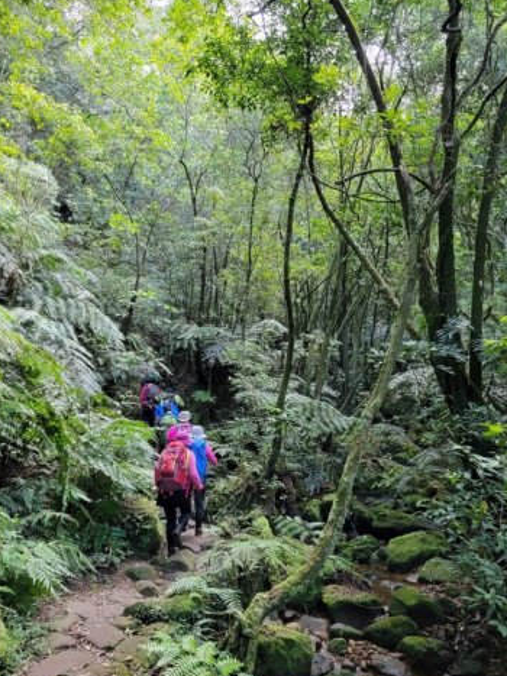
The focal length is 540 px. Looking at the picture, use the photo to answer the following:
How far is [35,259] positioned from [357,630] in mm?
8128

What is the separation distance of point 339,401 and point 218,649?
10163 mm

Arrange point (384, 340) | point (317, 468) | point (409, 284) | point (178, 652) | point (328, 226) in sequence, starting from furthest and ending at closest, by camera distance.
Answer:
point (384, 340), point (328, 226), point (317, 468), point (409, 284), point (178, 652)

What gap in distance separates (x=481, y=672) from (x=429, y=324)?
4.03 m

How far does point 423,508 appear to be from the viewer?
28.3 ft

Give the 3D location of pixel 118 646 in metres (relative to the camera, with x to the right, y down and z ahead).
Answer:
(-1.04, 2.37, 4.10)

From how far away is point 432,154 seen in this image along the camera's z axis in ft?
18.2

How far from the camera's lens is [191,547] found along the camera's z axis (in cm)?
707

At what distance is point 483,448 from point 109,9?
681 centimetres

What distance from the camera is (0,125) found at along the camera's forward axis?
13.5m

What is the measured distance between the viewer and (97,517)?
248 inches

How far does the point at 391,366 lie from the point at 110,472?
10.5ft

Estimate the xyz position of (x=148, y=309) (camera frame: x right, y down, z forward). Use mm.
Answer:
(-2971, -813, 15456)

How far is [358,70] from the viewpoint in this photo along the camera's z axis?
10656 millimetres

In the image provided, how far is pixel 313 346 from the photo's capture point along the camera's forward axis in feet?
43.7

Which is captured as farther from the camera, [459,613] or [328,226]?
[328,226]

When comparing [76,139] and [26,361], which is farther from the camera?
[76,139]

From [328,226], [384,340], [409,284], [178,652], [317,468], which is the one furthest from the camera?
[384,340]

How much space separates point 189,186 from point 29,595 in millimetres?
14848

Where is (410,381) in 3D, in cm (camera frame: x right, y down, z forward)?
(293, 81, 999)

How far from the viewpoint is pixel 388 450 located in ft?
35.5

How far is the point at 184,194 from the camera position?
17.4 m

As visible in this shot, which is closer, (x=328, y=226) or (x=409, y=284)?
(x=409, y=284)
